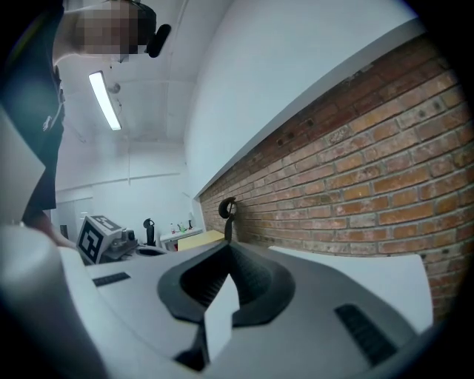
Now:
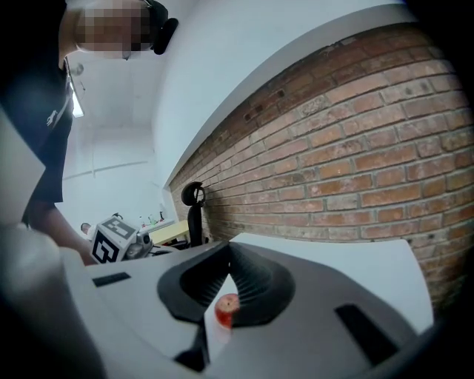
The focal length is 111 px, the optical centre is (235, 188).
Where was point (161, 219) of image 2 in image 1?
[190, 227]
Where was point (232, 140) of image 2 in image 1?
[265, 161]
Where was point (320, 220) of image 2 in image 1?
[343, 236]
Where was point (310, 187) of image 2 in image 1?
[336, 207]
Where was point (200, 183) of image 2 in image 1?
[233, 198]
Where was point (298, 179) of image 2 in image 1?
[325, 200]
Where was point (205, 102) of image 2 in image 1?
[242, 129]
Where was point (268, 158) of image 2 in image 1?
[299, 180]
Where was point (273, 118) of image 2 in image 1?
[303, 145]
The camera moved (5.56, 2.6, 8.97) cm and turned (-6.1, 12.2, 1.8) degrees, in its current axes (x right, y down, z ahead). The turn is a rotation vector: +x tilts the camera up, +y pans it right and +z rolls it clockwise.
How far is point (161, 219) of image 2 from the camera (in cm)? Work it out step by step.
In image 1: (190, 227)
Lens distortion: too large to triangulate
Estimated depth: about 180.8 cm
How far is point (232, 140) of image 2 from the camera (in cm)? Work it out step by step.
In image 1: (265, 161)
Lens distortion: small
With the camera's turn undone = (265, 161) rotated by (6.1, -12.2, -1.8) degrees = (240, 149)
Parallax in y = 149 - 140 = 9 px, too small to triangulate
Estimated depth: about 59.6 cm
